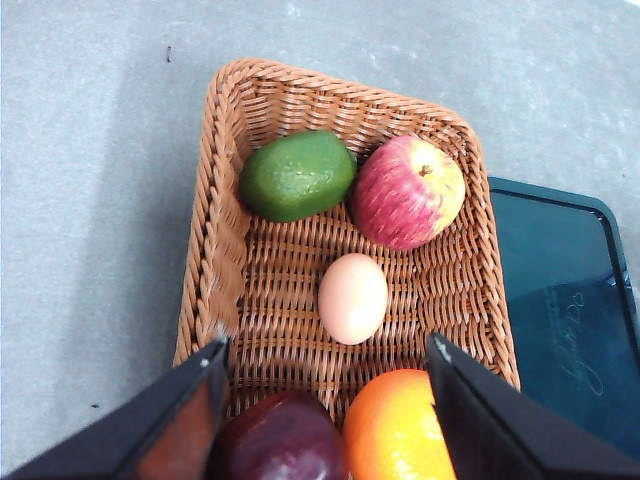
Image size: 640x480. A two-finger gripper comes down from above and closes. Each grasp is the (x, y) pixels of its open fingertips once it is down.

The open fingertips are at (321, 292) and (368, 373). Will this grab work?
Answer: No

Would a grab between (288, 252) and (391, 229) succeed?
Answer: No

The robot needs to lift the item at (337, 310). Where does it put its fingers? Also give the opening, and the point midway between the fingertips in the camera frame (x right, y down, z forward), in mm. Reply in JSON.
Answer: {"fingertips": [[285, 322], [393, 286]], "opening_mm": 83, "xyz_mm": [7, 43, 302]}

